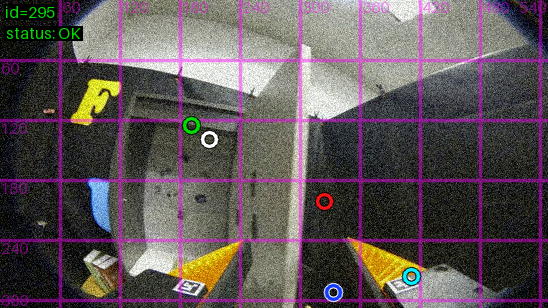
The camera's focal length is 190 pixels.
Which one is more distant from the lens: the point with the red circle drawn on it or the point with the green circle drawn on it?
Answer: It would be the point with the red circle drawn on it.
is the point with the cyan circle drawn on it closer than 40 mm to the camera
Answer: No.
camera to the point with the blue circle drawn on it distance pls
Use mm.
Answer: Approximately 830 mm.
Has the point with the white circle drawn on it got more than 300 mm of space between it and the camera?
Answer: Yes.
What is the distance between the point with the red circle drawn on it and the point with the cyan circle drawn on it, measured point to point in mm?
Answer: roughly 1195 mm
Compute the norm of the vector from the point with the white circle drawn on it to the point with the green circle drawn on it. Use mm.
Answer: Straight line: 256 mm.
